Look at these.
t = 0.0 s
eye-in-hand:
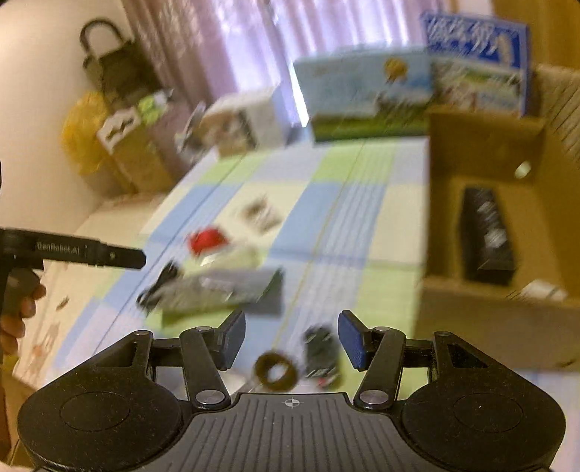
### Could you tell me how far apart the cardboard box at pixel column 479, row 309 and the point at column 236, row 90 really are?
68.8 inches

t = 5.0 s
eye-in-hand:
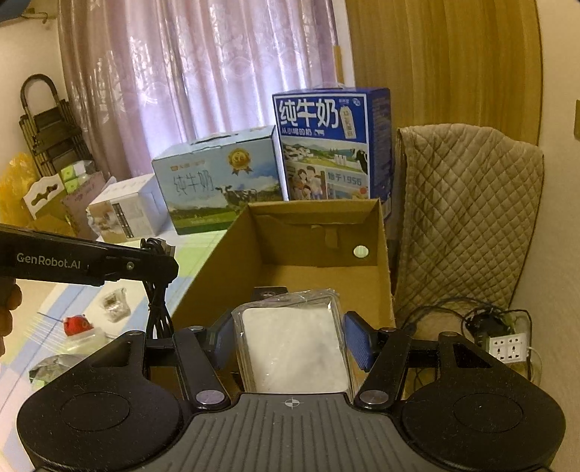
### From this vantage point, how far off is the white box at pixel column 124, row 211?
24.6 inches

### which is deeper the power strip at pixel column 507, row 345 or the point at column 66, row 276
the power strip at pixel column 507, row 345

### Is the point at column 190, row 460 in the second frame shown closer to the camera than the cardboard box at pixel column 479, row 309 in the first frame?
yes

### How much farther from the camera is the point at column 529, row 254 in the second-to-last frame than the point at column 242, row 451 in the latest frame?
9.2 inches

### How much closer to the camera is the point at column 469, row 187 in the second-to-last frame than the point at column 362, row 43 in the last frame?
7.5 inches

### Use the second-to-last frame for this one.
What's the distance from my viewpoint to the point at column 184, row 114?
52.1 inches

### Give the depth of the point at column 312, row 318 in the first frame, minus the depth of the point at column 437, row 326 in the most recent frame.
-14.7 inches

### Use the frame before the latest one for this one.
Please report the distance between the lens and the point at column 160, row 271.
17.5 inches

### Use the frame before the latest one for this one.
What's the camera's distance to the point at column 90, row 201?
57.6 inches

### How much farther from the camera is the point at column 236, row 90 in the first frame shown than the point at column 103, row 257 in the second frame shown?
56.5 inches

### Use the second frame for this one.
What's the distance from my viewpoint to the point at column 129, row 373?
2.3 inches

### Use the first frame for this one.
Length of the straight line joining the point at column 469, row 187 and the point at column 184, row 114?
56.2 inches

